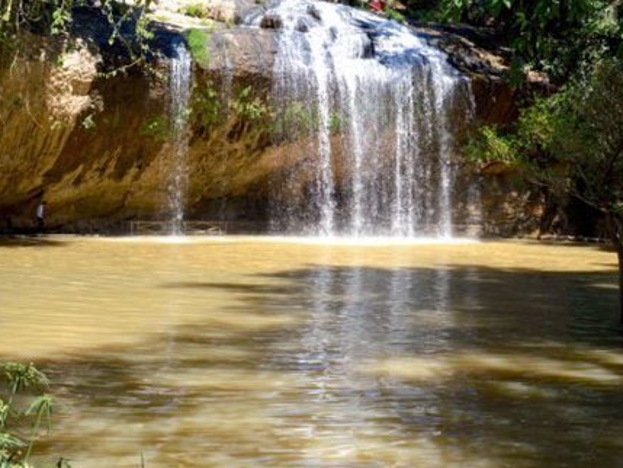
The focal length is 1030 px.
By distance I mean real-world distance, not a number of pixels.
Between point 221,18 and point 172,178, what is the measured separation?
514cm

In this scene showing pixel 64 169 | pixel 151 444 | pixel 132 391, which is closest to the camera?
pixel 151 444

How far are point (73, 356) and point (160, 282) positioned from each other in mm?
7176

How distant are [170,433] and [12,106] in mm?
20292

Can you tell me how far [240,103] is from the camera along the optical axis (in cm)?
2908

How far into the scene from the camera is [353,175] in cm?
3201

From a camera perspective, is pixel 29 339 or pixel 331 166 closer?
pixel 29 339

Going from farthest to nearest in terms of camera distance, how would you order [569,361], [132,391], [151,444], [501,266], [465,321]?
[501,266] → [465,321] → [569,361] → [132,391] → [151,444]

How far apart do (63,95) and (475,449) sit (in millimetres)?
21233

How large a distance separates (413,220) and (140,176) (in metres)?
8.74

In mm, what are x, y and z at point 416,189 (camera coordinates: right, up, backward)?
(3318, 1407, -32695)

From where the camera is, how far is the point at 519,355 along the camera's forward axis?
11695 mm

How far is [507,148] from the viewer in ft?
85.2

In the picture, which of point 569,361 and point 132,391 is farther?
point 569,361

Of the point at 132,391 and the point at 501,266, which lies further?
the point at 501,266

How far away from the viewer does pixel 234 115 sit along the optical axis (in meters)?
29.3

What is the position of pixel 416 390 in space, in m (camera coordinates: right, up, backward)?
(0.97, -1.45, -9.67)

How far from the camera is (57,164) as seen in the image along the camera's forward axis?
28627 millimetres

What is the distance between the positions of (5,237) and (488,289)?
15486 mm

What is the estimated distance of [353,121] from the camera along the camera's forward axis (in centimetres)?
3085

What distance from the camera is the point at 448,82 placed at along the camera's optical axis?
31448 millimetres

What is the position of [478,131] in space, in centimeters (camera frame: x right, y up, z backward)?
(511, 313, -3145)

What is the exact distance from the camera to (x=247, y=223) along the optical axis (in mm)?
32279
